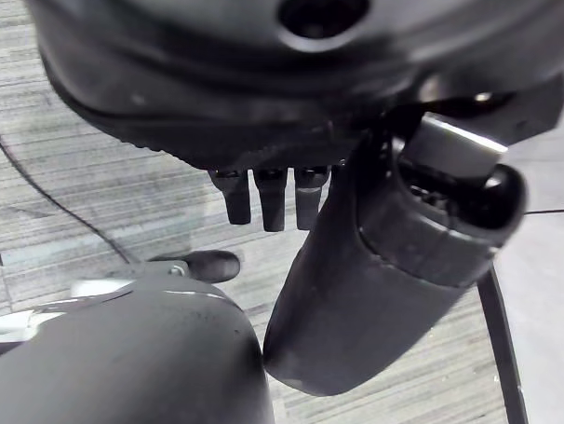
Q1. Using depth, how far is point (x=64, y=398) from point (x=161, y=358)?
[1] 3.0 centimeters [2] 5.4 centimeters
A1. 1

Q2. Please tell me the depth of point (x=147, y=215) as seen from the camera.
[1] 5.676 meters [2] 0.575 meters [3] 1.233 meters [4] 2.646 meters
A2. 2

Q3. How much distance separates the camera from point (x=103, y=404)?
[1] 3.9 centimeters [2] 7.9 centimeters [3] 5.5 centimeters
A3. 2

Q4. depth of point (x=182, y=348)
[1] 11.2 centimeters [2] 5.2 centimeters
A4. 1

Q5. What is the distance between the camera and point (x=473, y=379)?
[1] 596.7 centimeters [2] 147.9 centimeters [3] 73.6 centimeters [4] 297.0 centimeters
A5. 3

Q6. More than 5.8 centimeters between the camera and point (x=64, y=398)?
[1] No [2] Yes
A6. 2

